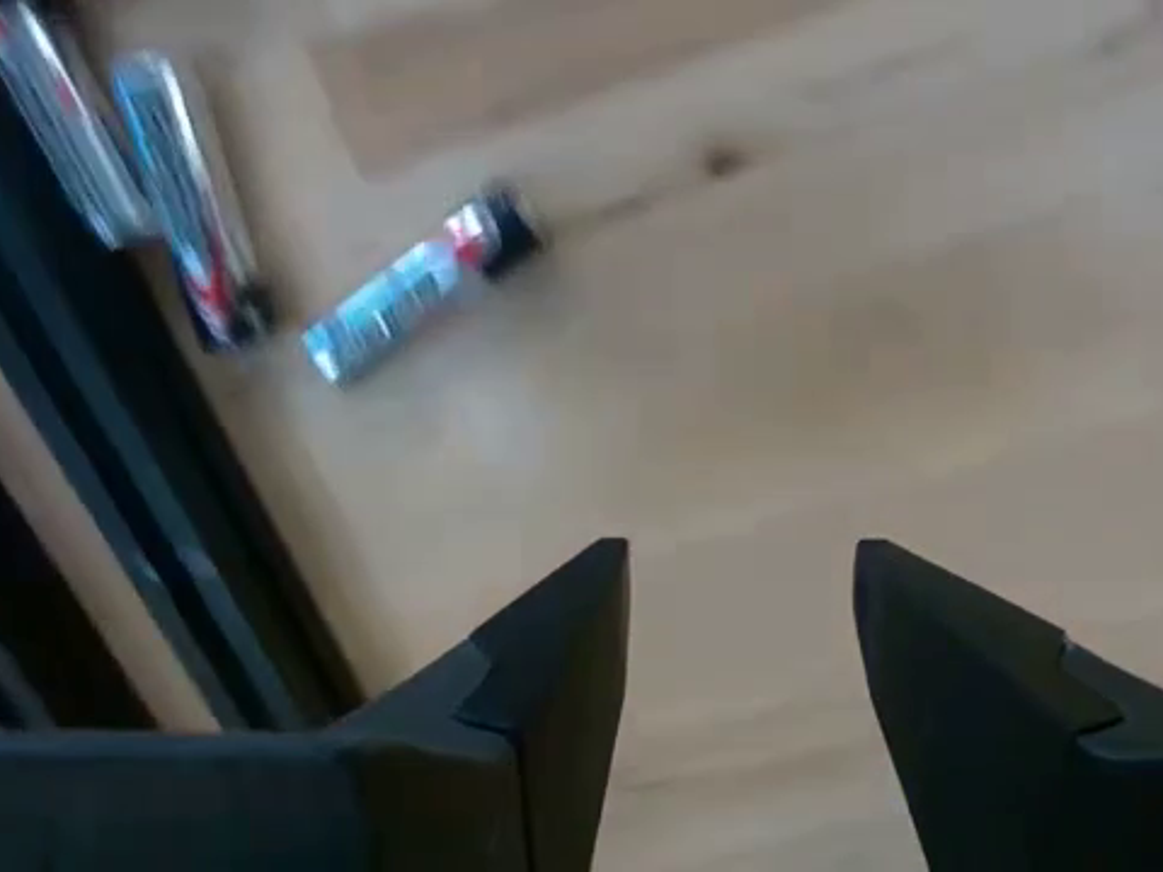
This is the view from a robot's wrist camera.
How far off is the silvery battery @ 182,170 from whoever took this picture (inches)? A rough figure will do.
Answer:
The camera is 5 inches from the silvery battery @ 182,170.
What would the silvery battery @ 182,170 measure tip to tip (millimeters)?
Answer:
53 millimeters end to end.
